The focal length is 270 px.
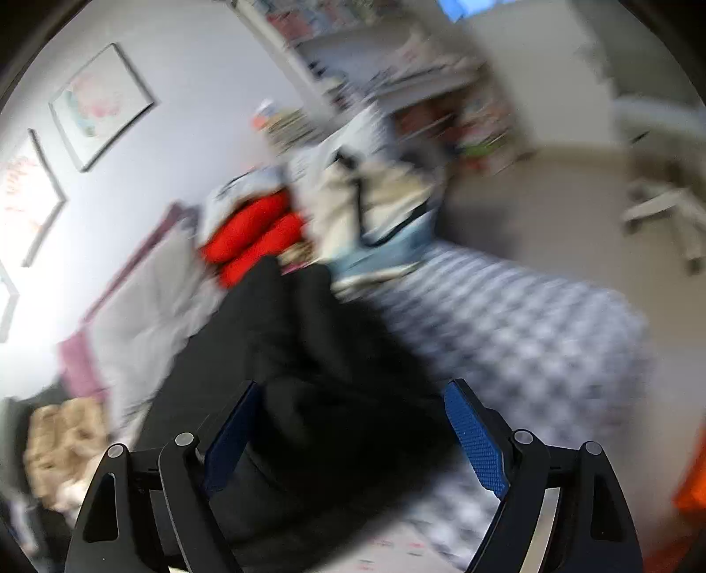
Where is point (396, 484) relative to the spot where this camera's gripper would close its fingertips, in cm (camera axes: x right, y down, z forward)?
(3.9, 12.9, 8.3)

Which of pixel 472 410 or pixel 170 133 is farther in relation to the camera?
pixel 170 133

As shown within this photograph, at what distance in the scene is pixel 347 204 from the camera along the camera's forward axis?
0.587 meters

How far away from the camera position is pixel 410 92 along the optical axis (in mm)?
1141

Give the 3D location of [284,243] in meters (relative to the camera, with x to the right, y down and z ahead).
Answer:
(-0.232, -0.209, 0.868)

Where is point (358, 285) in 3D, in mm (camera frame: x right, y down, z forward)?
(9, -39, 494)

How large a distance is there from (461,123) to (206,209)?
162.0 centimetres

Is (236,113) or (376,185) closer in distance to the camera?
(376,185)

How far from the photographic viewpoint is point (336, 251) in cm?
57.6

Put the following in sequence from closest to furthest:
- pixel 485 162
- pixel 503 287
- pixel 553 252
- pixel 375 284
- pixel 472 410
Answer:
1. pixel 472 410
2. pixel 503 287
3. pixel 375 284
4. pixel 553 252
5. pixel 485 162

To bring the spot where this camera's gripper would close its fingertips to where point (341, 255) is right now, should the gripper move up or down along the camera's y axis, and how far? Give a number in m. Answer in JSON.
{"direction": "up", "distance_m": 0.143}

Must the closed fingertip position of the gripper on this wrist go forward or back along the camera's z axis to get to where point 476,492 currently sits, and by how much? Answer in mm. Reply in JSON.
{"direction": "forward", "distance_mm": 50}

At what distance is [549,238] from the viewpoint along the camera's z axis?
843mm

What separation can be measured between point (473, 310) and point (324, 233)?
0.430 meters

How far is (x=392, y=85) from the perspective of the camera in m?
1.090

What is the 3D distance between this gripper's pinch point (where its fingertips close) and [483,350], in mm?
194

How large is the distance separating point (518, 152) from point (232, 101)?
189.4 cm

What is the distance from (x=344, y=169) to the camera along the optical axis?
0.560m

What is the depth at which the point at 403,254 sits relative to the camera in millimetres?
483

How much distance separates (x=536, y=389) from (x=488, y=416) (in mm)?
191

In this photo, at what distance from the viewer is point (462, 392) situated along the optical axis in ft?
0.319

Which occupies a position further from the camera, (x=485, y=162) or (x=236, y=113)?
(x=485, y=162)

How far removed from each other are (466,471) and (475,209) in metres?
1.368

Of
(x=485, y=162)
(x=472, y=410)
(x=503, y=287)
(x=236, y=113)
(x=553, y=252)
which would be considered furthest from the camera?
(x=485, y=162)

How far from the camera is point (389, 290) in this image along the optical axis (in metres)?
0.445

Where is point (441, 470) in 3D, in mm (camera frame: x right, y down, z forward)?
(80, 150, 207)

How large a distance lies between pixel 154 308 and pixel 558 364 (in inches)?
46.54
